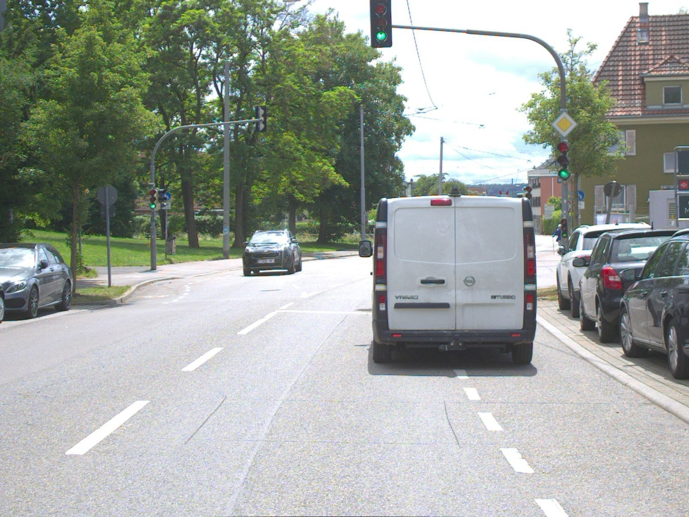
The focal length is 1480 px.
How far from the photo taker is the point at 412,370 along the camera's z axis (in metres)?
16.7

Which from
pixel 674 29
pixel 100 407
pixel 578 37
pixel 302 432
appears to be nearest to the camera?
pixel 302 432

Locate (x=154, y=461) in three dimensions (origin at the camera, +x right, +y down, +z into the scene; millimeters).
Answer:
(-1255, 1331, 9731)

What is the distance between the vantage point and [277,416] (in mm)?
12150

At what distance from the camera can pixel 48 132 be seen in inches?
1351

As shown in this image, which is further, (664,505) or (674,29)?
(674,29)

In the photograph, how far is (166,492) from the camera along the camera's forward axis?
8678mm

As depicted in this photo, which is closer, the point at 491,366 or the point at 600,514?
the point at 600,514

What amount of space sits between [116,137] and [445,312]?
20214 mm

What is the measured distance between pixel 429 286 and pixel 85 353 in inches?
201

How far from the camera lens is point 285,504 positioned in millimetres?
8219

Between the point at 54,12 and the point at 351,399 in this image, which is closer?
the point at 351,399

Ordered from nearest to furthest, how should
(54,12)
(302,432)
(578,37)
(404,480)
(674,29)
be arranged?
(404,480) → (302,432) → (578,37) → (54,12) → (674,29)

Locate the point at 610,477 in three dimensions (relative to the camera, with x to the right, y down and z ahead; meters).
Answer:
(1.69, 1.38, 9.37)

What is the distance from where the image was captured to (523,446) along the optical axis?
35.7ft

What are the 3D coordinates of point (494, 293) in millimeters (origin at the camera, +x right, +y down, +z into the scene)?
(1633, 375, 16119)

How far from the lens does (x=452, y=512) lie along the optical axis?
26.9 ft

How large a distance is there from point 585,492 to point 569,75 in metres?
26.3

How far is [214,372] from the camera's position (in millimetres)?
15820

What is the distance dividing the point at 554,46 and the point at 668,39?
47.5 metres

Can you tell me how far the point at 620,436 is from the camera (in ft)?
36.9

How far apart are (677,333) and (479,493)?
6949 mm

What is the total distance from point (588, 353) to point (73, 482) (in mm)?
10766
